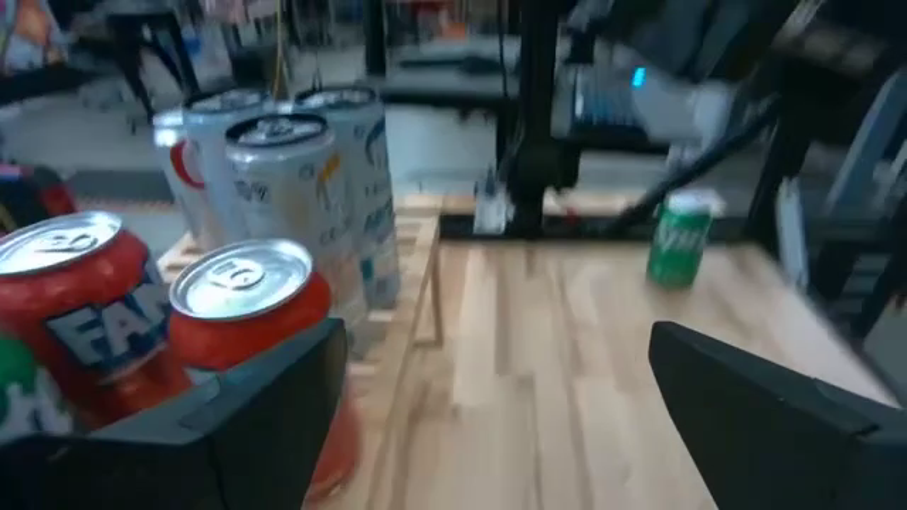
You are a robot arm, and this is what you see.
Q: In a left-right flipped copy of this picture, which side would the red can @ (82, 291) be on relative to the orange can @ (250, 296), left or right?
A: right
Q: If the wrist turned the camera away from the orange can @ (250, 296), would it be turning right or left?
A: right
